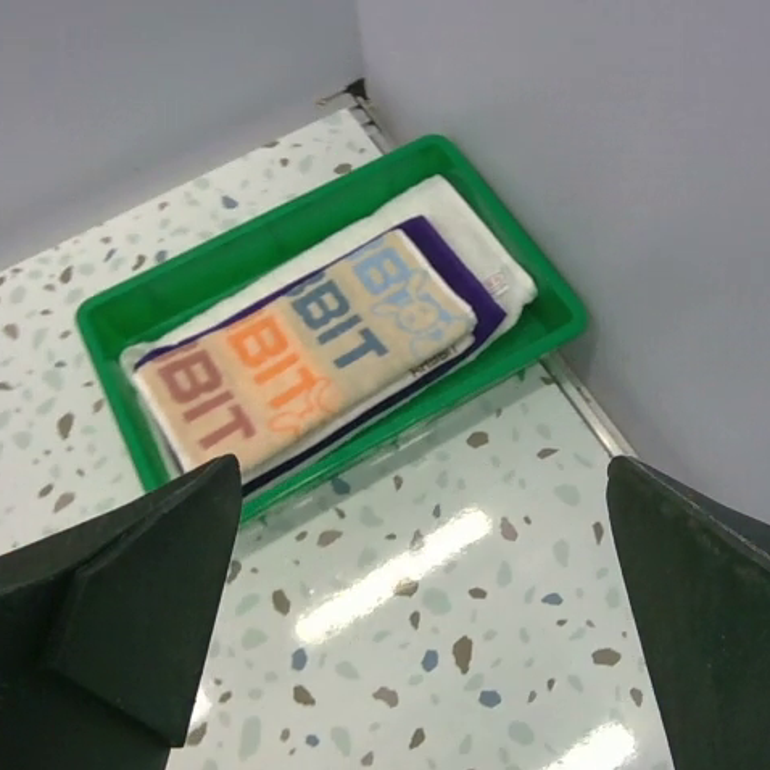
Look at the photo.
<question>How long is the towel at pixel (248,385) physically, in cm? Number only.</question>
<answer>25.4</answer>
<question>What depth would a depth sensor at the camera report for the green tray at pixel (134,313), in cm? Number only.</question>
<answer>56.3</answer>
